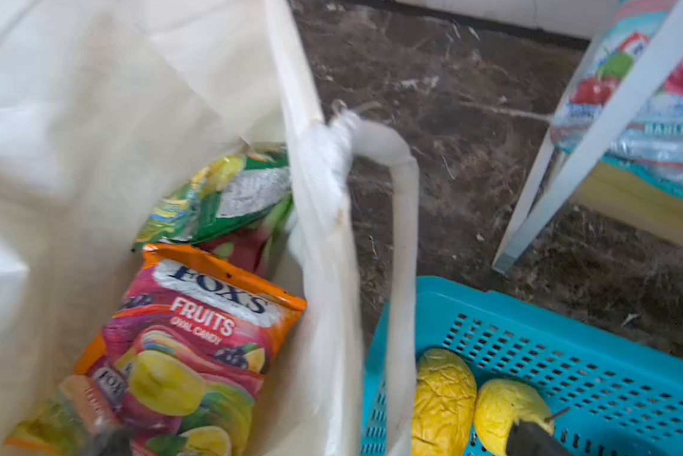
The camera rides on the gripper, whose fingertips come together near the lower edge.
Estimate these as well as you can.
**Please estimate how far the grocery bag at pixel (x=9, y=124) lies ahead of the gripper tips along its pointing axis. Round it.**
about 17 cm

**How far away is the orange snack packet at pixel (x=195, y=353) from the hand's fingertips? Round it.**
about 19 cm

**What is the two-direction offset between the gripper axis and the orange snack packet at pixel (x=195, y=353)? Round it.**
left 8 cm, down 10 cm

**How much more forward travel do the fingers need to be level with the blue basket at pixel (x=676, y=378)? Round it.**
about 11 cm

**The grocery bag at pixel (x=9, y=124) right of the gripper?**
no

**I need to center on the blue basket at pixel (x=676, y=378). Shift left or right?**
right

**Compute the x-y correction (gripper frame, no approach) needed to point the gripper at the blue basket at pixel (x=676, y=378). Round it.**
right 21 cm, down 10 cm

